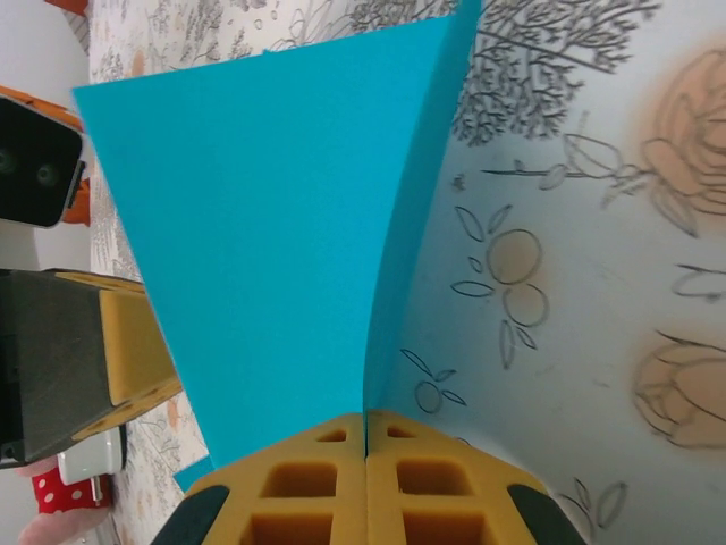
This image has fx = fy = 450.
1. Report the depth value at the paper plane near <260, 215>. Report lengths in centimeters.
That's 10.8 cm.
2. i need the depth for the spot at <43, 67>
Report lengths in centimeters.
52.9 cm, roughly.
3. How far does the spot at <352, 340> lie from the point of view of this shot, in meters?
0.109 m or so.
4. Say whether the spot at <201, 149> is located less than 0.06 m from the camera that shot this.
no
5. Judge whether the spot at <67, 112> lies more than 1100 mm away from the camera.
no
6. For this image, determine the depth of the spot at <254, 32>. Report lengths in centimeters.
I'd say 18.1 cm.
